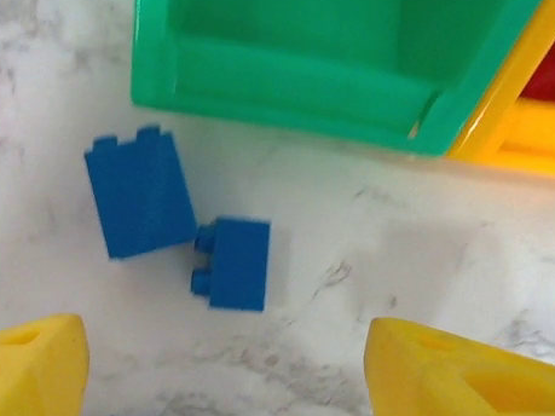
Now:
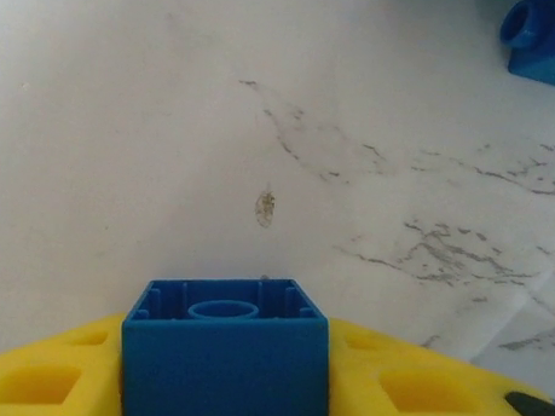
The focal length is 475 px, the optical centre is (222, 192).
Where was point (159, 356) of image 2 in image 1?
out of view
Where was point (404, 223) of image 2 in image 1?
[155, 397]
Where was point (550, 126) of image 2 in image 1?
[233, 325]
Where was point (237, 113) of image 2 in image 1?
hidden
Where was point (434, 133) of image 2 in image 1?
[165, 341]
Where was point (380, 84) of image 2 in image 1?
[130, 319]
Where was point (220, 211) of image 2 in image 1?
hidden
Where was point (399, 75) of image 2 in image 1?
[140, 312]
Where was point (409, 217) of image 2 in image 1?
[158, 393]
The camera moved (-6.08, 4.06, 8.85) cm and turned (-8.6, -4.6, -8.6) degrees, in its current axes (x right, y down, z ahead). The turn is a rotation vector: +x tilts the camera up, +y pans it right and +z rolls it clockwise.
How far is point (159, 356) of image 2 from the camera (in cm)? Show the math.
In image 1: out of view, so can't triangulate
Depth ≈ 7.5 cm
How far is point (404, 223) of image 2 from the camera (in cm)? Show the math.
In image 1: (155, 397)
Lens distortion: small
Corrected for the turn = (155, 397) rotated by (8.6, 4.6, 8.6) degrees = (173, 307)
Shift in x = 173 - 404 = -231 px
Pixels from centre = 173 - 222 = -49 px
Depth = (focal length · move right - pixels from centre · move ahead) / shift = (475 · (-6.08) - (-49) · 8.85) / (-231) = (-2888 - (-433.65)) / (-231) = -2454.35 / (-231) = 10.6 cm
